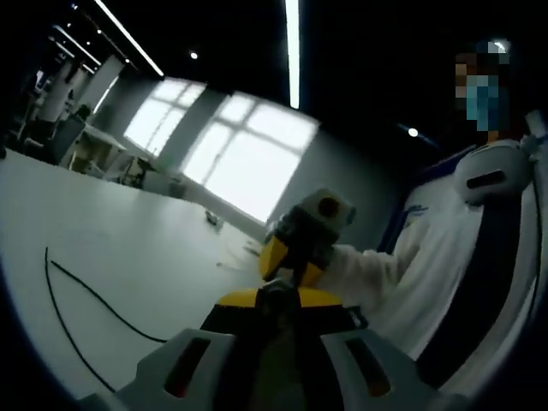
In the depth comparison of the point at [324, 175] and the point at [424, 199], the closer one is the point at [424, 199].
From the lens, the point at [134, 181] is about 243 centimeters away.
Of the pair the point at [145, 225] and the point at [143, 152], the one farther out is the point at [143, 152].
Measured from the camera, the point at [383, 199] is 233 centimeters away.
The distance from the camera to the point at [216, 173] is 263 centimeters.
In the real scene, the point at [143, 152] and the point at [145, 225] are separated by 300 centimeters, point to point.
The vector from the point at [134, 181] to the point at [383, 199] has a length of 406 centimeters.
